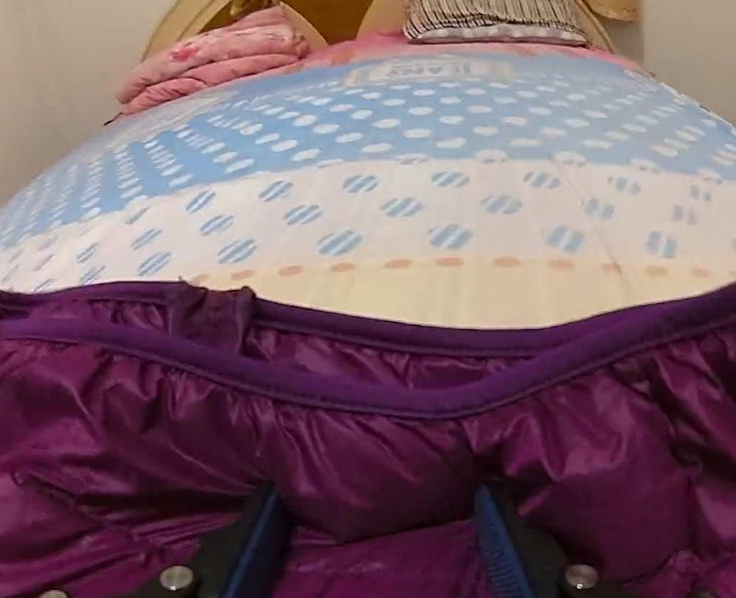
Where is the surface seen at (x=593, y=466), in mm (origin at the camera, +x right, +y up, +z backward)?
(61, -43, -103)

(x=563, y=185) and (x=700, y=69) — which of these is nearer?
(x=563, y=185)

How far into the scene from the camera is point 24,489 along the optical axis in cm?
11.7

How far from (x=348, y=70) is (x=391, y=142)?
20.67 inches

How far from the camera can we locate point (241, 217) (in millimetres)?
353

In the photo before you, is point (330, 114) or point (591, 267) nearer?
point (591, 267)

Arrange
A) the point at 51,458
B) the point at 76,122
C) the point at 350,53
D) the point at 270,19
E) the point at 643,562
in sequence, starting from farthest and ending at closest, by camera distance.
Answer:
the point at 76,122 > the point at 270,19 > the point at 350,53 > the point at 51,458 > the point at 643,562

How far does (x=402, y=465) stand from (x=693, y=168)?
42.4 cm

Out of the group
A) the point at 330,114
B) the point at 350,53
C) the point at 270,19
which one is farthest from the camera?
the point at 270,19

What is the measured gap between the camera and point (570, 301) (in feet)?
0.734

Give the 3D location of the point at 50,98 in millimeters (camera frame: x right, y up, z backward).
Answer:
(-1518, 1067, -1607)

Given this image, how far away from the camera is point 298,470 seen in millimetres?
111

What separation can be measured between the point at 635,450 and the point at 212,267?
0.908 feet

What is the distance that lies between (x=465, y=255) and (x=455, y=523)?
0.598 ft

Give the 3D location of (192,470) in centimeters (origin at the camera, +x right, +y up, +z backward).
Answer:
(-5.2, -4.8, -11.7)

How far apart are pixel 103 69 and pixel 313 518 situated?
2.136 m

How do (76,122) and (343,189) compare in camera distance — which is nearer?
(343,189)

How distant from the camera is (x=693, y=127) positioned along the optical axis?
448 mm

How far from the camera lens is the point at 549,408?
0.115 meters

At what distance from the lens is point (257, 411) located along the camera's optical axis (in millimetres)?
120

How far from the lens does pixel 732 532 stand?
0.092m

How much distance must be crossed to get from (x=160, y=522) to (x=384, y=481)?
7.4 cm

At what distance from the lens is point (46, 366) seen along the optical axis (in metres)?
0.138
